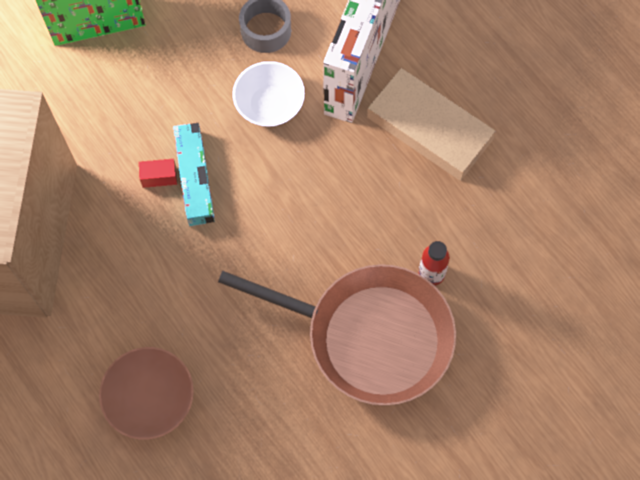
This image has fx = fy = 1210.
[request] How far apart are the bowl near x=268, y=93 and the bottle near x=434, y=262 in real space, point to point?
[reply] It's about 0.5 metres.
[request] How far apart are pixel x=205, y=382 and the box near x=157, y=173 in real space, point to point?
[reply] It's about 0.4 metres.
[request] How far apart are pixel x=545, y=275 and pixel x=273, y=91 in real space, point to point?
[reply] It's about 0.6 metres.
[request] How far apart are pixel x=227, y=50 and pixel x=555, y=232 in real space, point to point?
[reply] It's about 0.7 metres.
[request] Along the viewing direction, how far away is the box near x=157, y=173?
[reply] I'd estimate 2.1 metres.
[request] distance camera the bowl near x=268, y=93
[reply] I'd say 2.2 metres.
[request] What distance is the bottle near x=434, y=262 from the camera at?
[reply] About 2.0 metres.
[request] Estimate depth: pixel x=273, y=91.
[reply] Roughly 2.2 metres.
